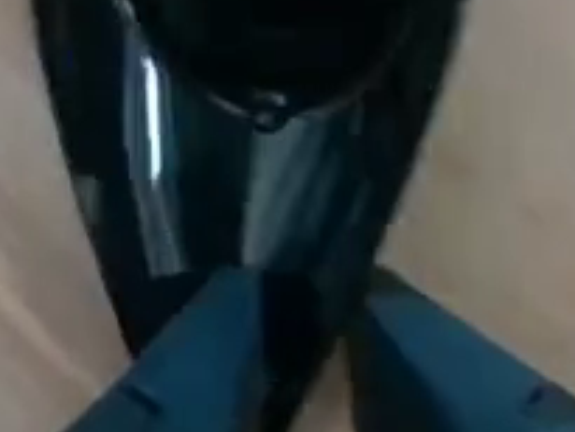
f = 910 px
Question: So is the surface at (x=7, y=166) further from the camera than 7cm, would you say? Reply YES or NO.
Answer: YES

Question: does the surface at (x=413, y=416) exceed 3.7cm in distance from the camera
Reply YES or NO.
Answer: YES

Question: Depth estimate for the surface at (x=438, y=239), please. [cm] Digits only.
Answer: 11

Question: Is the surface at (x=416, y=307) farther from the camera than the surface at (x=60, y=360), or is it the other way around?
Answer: surface at (x=60, y=360)

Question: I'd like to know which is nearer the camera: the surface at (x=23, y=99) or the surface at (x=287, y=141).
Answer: surface at (x=287, y=141)

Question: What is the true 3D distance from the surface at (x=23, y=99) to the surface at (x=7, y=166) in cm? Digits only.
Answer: 1

